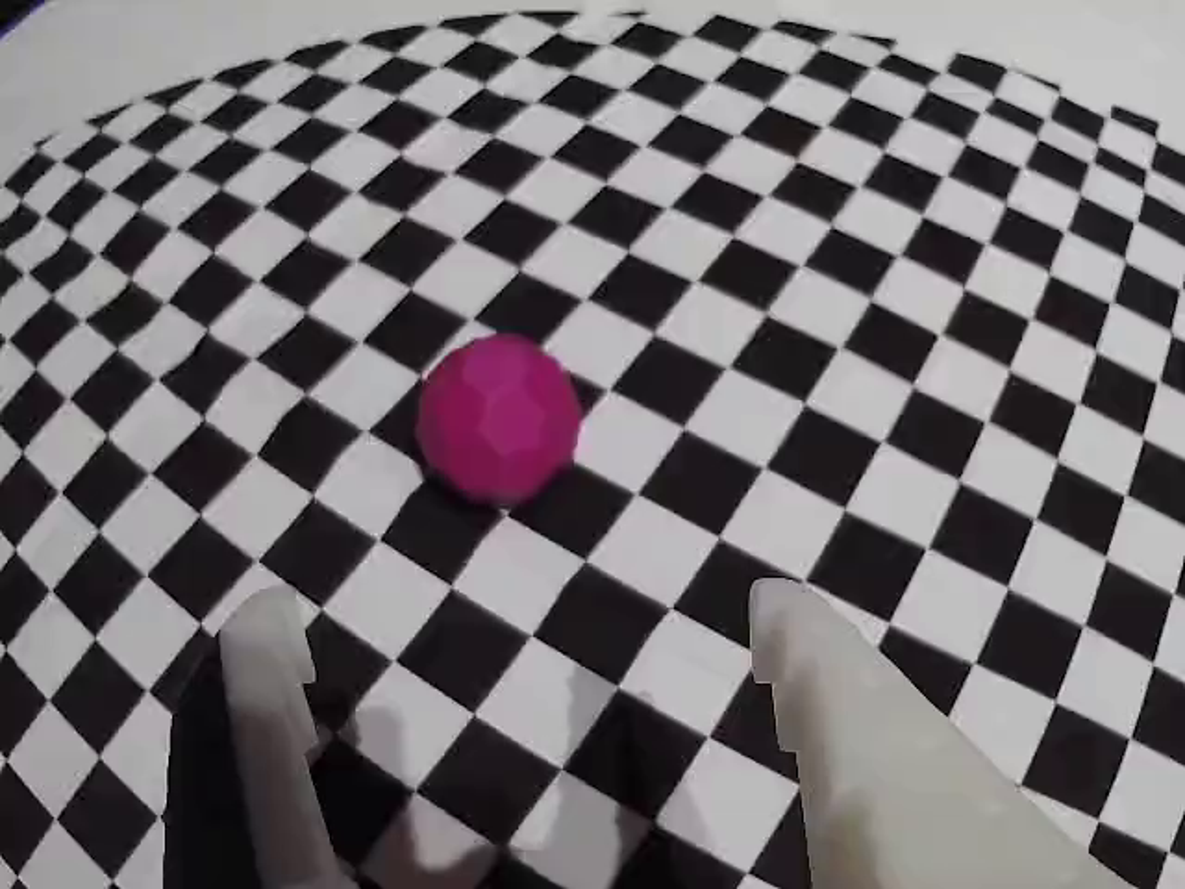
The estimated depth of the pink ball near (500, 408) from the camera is 194 millimetres.
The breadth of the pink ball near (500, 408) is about 32 millimetres.
